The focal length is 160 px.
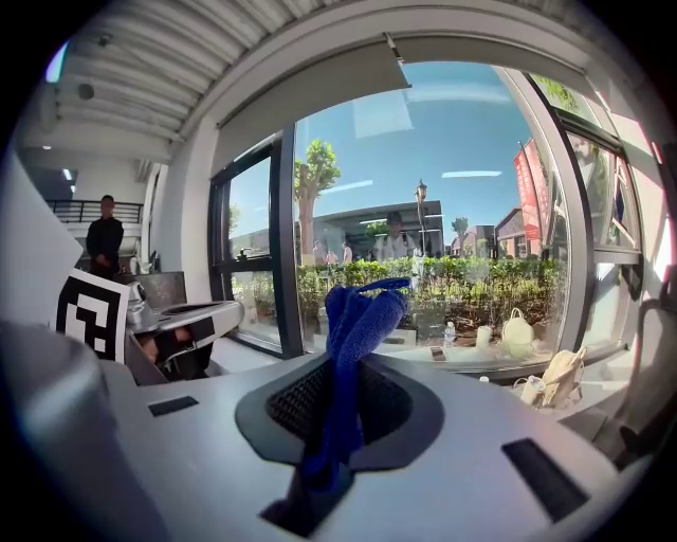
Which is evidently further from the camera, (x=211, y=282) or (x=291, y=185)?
(x=211, y=282)

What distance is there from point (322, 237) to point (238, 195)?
869mm

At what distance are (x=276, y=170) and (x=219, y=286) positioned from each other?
117.3cm

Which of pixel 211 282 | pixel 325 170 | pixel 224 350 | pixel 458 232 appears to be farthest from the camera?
pixel 211 282

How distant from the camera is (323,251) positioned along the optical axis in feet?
3.022

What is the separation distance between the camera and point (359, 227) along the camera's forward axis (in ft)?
2.737

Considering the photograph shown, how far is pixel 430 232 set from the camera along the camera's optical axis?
71.0cm

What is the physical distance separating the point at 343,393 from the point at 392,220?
2.625ft

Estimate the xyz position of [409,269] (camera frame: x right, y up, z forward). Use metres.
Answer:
(0.328, 0.015, 0.759)

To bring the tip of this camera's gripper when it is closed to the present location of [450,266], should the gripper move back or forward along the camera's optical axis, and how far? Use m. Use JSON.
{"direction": "forward", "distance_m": 0.581}

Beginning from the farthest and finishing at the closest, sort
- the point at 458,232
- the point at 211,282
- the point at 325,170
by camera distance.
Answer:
the point at 211,282 > the point at 325,170 > the point at 458,232

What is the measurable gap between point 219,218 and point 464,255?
183.1cm

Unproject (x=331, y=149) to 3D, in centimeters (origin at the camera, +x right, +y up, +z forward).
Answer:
(-7.6, 76.7, 85.4)

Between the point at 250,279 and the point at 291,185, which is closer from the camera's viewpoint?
the point at 291,185

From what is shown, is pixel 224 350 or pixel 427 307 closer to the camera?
pixel 427 307

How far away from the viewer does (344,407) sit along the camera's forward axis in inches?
3.46

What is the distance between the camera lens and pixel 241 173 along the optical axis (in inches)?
41.61

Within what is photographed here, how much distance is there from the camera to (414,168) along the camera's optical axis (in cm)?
70.6

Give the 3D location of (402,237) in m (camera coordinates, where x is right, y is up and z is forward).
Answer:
(0.292, 0.174, 0.759)

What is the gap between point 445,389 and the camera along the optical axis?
0.055 m

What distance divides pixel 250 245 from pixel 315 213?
1.858 ft

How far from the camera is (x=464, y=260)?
0.660m

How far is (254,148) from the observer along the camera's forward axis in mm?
865

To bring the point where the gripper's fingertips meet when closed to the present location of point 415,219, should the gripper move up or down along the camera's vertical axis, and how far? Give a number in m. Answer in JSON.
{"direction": "up", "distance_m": 0.314}

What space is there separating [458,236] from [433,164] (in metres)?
0.395

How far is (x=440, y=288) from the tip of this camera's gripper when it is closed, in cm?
77.3

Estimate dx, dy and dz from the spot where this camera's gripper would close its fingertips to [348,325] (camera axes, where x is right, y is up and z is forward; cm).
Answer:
(1.0, 1.7, 0.0)
